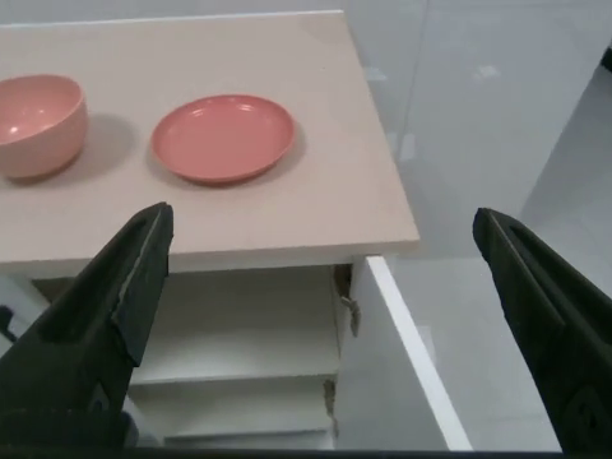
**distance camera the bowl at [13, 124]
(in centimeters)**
48.3

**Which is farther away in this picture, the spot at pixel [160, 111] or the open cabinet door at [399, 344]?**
spot at pixel [160, 111]

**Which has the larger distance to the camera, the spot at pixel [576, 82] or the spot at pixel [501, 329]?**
spot at pixel [501, 329]

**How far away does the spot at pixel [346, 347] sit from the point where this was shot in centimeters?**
62.7

